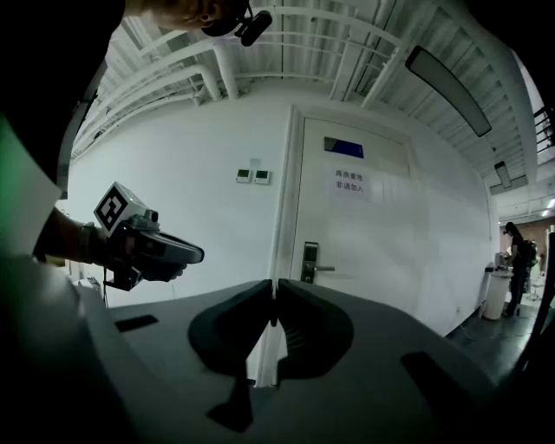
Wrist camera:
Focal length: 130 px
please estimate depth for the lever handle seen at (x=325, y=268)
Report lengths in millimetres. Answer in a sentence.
In camera coordinates, the lever handle seen at (x=325, y=268) has a depth of 658 millimetres.

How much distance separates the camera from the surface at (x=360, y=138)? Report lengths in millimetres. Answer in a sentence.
The camera sees the surface at (x=360, y=138) at a depth of 779 millimetres.

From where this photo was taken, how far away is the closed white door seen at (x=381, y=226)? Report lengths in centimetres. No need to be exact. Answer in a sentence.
From where the picture was taken, the closed white door seen at (x=381, y=226) is about 68 centimetres away.

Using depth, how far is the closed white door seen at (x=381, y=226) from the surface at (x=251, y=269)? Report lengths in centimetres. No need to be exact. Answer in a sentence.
The closed white door seen at (x=381, y=226) and the surface at (x=251, y=269) sit about 81 centimetres from each other.

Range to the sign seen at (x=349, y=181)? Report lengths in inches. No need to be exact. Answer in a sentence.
Measured from the camera, the sign seen at (x=349, y=181) is 29 inches away.

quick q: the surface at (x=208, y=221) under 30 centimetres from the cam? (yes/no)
No

